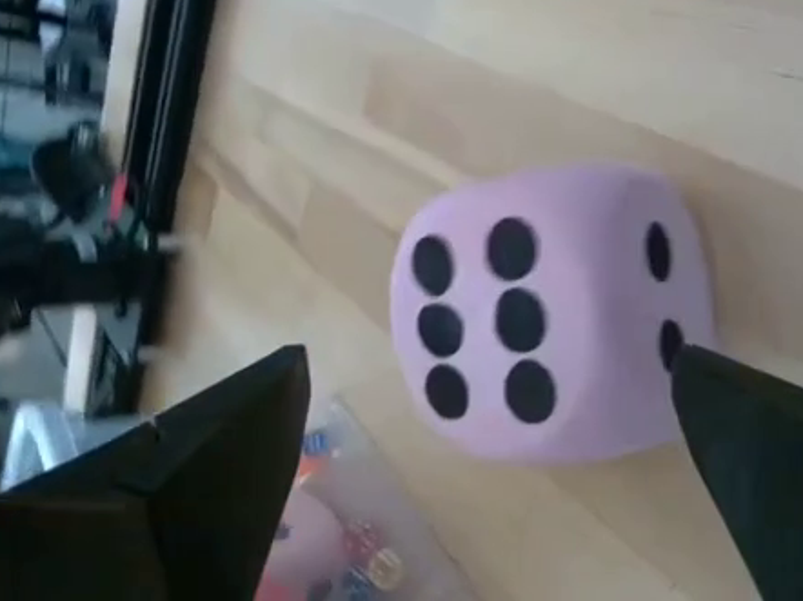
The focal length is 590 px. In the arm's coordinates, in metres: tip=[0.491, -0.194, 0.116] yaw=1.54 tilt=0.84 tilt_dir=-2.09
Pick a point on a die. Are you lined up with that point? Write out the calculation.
Die: pixel (551, 289)
Spot straight below the gripper: (635, 346)
Offset right in the image ~ -0.017 m
Offset up in the image ~ 0.014 m
Image right, in the arm's axes = (cos(yaw), sin(yaw)) = (cos(1.54), sin(1.54)) = (0.031, 1.000)
Image up, in the arm's axes = (-sin(yaw), cos(yaw)) = (-1.000, 0.031)
Move = offset right * image right + offset up * image up = -0.017 * (0.031, 1.000) + 0.014 * (-1.000, 0.031) = (-0.015, -0.017) m
Goal = tip + move = (0.491, -0.194) + (-0.015, -0.017) = (0.476, -0.211) m
Length of the move = sqrt((-0.015)**2 + (-0.017)**2) = 0.023 m
Lined up (within 0.02 m)? 0.023 >= 0.02, so no
